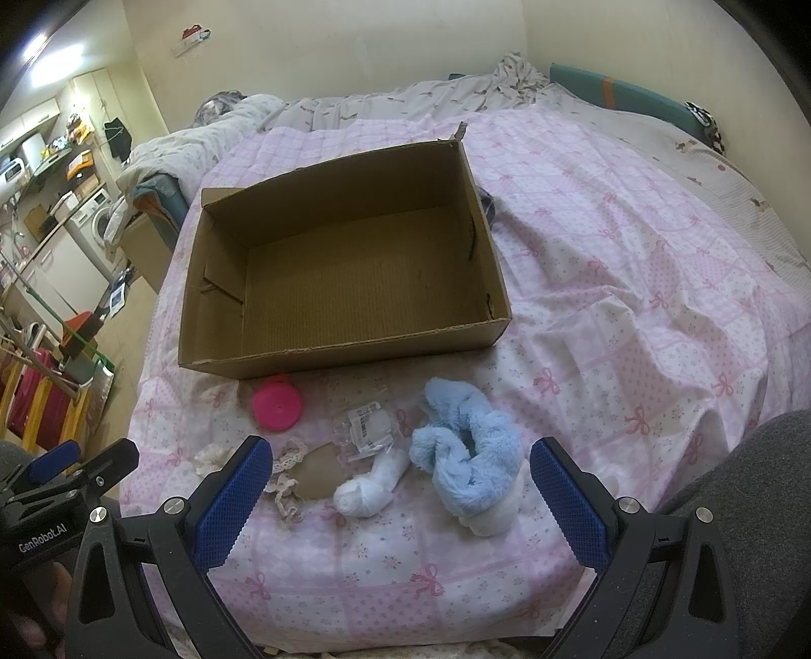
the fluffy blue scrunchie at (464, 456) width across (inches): 2.5
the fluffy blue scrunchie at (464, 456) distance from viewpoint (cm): 18.5
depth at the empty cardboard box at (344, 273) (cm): 33.2
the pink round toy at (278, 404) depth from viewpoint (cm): 25.2
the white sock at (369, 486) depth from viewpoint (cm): 20.6
